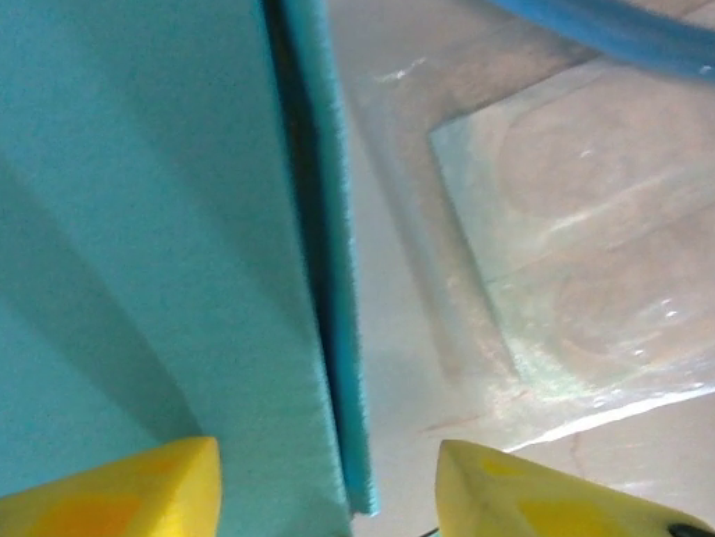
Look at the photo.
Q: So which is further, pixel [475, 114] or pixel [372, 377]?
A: pixel [372, 377]
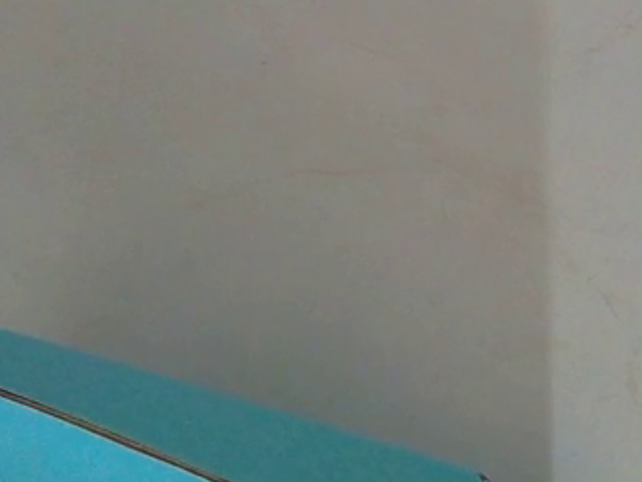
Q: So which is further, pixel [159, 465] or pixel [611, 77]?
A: pixel [611, 77]
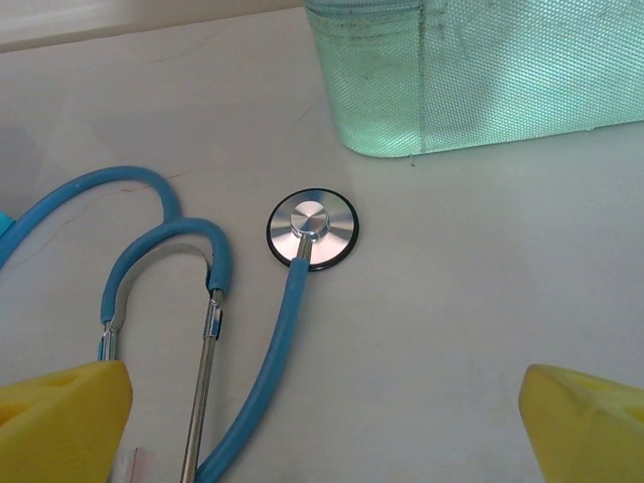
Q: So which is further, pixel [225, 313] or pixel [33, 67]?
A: pixel [33, 67]
